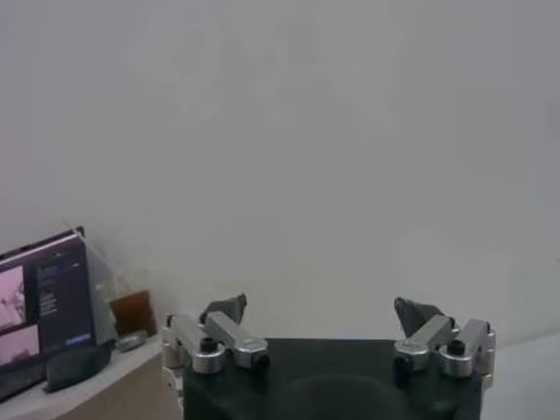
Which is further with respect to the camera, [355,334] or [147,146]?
[147,146]

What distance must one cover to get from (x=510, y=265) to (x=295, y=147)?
0.44 m

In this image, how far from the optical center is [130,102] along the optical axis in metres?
0.81

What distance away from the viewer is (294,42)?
2.356 feet

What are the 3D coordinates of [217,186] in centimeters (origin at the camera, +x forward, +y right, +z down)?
(76.5, -12.4, -4.6)

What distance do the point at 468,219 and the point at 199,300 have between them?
541 mm

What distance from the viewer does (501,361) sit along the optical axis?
544mm

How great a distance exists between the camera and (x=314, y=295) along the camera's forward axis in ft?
2.34

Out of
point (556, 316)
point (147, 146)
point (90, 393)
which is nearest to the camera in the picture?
point (90, 393)

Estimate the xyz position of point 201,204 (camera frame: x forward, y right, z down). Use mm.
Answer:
(775, -157, -10)

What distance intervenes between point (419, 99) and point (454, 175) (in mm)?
149

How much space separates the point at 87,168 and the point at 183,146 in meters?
0.23

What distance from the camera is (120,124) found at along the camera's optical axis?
82.3 centimetres

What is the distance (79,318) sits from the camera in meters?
0.80

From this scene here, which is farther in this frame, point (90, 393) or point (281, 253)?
point (281, 253)

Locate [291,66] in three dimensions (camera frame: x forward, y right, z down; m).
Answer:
(0.721, 0.023, -0.272)

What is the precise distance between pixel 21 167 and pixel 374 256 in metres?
0.81

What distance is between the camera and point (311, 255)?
0.71m

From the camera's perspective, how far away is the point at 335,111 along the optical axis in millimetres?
701

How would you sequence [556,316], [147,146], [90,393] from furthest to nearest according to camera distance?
1. [147,146]
2. [556,316]
3. [90,393]

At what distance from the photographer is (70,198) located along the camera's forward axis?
33.85 inches

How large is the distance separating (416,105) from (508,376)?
457 mm

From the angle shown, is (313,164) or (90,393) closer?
(90,393)
